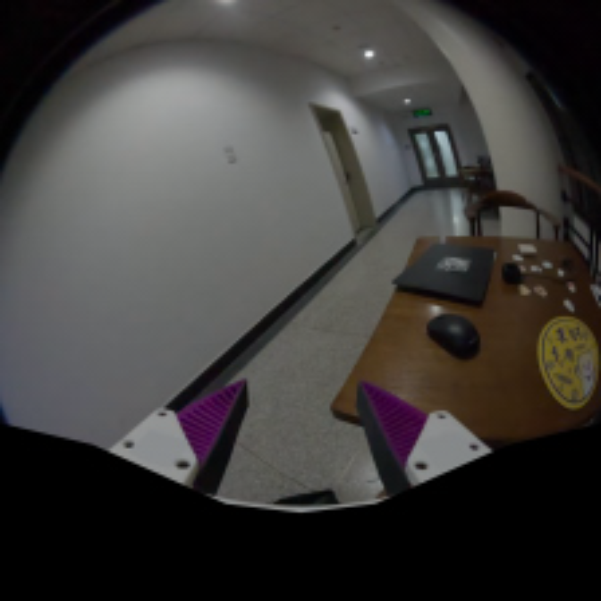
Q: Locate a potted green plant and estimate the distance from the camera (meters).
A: This photo doesn't show any potted green plant.
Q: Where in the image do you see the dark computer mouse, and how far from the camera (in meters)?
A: <452, 336>, 0.31 m
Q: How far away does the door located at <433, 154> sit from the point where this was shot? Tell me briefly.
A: Its depth is about 4.99 m.
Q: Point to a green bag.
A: I don't see a green bag.
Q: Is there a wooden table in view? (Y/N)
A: Y
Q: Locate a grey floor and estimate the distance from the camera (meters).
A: <296, 344>, 1.78 m
